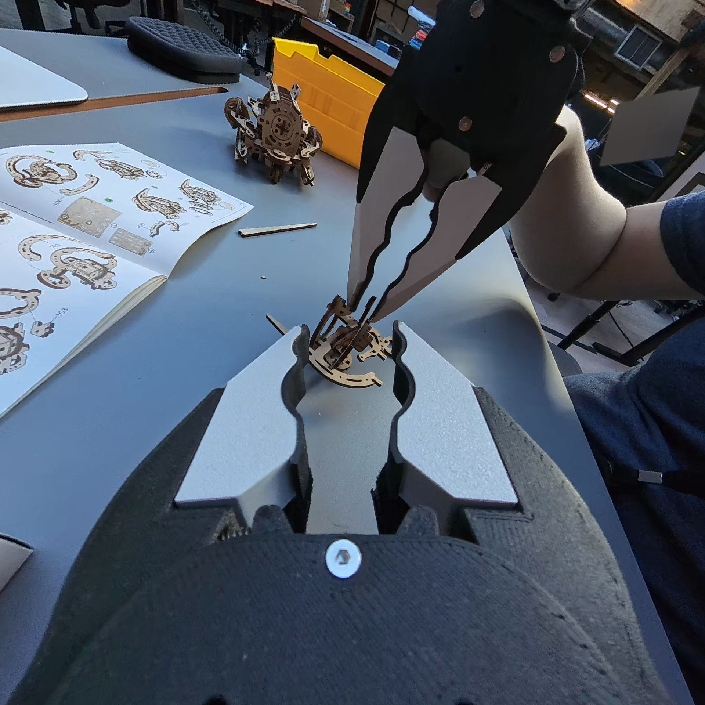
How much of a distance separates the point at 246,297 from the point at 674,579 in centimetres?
36.9

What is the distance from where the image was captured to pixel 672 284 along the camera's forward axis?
0.31 meters

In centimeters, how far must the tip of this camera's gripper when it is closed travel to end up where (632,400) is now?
30.7

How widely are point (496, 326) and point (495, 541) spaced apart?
1.087 feet

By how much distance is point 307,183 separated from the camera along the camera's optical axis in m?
0.37

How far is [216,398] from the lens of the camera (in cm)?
9.0

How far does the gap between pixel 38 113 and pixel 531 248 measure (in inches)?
20.32

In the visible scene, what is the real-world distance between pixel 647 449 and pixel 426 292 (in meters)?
0.24

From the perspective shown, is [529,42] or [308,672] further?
[529,42]

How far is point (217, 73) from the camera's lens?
517 millimetres

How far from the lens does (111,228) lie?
208 millimetres

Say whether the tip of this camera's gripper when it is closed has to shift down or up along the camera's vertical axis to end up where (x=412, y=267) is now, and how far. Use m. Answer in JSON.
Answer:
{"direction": "up", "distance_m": 0.036}

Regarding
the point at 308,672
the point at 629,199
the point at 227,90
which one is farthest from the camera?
the point at 629,199

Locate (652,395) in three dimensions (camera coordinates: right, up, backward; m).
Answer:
(0.269, -0.039, -0.265)

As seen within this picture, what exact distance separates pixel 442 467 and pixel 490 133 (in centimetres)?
16.0

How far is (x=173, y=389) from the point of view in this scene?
163 mm

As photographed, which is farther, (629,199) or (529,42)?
(629,199)

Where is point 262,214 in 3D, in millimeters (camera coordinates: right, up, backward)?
(-95, 145, -311)

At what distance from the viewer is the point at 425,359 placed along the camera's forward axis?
10.6 centimetres

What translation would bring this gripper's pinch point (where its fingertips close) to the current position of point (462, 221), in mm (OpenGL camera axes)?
(61, 57, -10)

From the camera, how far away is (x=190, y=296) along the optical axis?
0.21 m

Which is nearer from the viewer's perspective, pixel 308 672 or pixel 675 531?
pixel 308 672

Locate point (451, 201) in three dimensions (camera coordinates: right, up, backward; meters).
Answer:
(0.054, 0.082, -0.160)

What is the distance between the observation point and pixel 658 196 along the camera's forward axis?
72.7 cm

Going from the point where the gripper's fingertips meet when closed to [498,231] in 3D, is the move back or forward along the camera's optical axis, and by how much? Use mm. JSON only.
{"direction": "forward", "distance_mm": 444}

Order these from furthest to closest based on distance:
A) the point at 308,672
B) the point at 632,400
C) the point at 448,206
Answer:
the point at 632,400
the point at 448,206
the point at 308,672

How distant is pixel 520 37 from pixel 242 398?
19.2 cm
